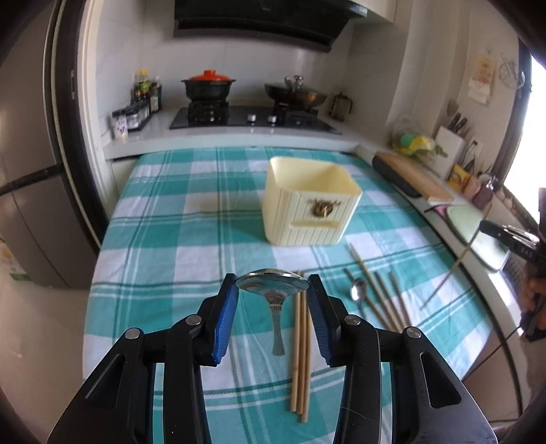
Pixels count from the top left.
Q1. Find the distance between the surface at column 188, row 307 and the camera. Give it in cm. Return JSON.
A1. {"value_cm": 28.4}

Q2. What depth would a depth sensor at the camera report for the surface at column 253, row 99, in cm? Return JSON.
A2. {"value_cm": 111.3}

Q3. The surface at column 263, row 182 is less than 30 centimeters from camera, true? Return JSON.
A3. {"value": false}

